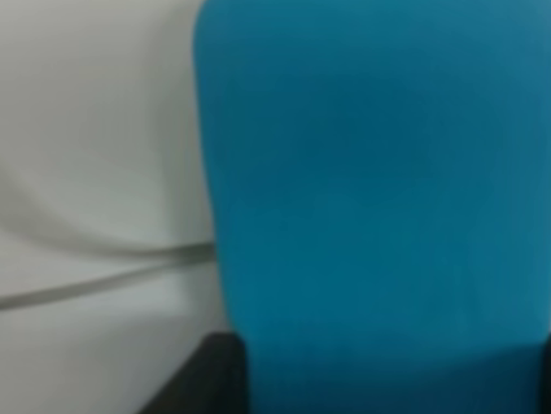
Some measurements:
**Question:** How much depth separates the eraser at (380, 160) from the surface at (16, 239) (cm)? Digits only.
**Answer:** 2.2

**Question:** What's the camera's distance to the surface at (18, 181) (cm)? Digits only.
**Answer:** 13.4

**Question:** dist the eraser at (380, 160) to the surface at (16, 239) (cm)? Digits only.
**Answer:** 6.4

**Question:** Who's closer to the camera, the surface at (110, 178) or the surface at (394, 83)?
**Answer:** surface at (394, 83)

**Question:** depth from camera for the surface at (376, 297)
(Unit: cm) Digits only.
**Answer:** 11.5

